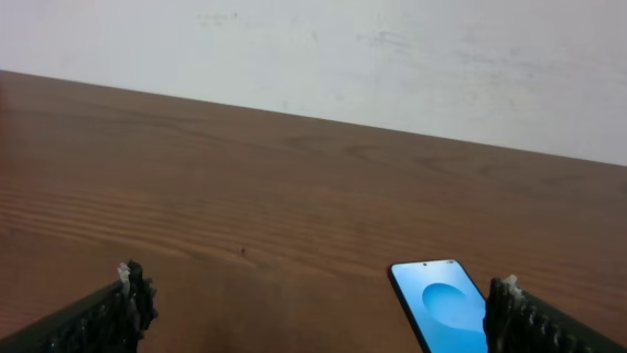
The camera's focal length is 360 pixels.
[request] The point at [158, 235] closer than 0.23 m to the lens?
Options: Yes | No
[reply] No
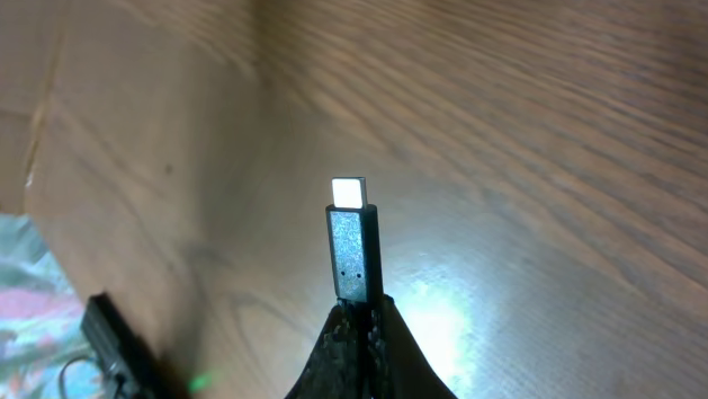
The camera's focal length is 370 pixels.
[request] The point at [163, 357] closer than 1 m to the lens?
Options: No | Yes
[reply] Yes
